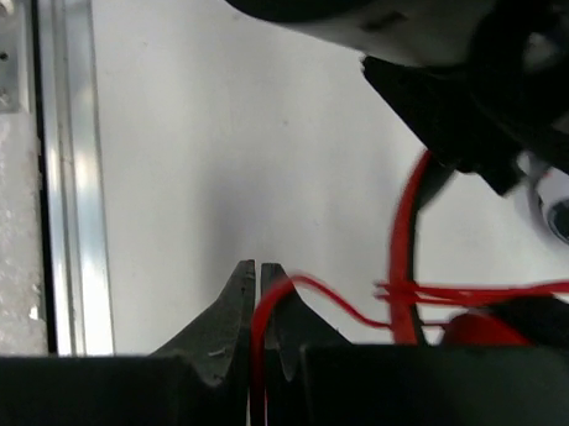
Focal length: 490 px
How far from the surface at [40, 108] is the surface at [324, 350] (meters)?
0.369 m

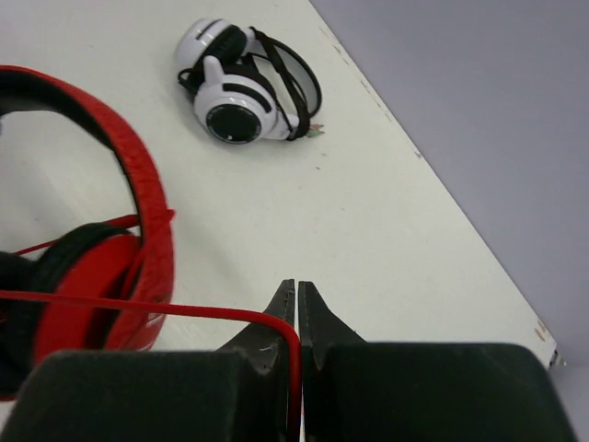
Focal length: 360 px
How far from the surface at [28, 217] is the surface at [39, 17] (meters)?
0.240 m

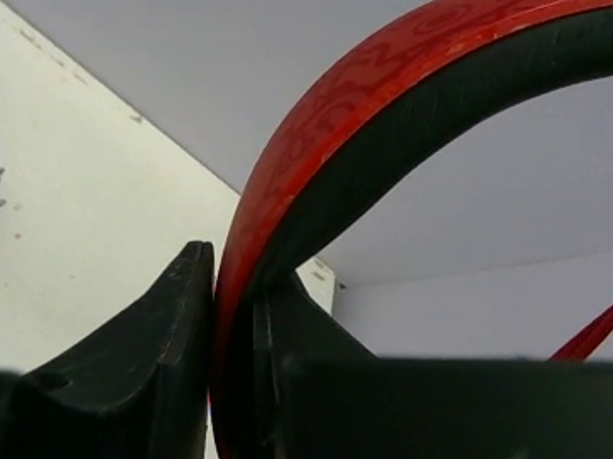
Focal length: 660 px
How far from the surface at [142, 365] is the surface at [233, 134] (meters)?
0.698 m

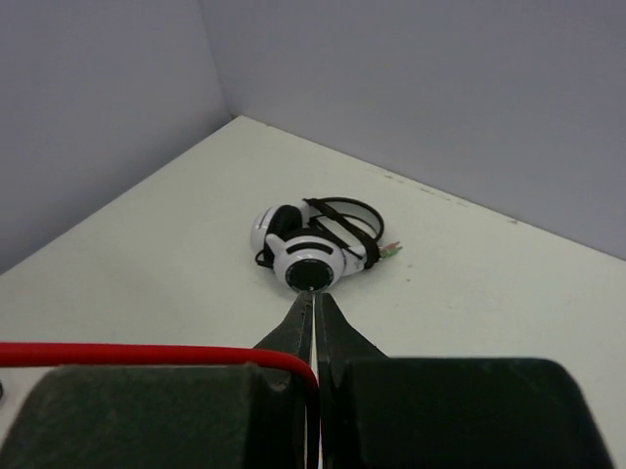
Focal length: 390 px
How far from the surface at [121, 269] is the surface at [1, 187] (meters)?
0.242 m

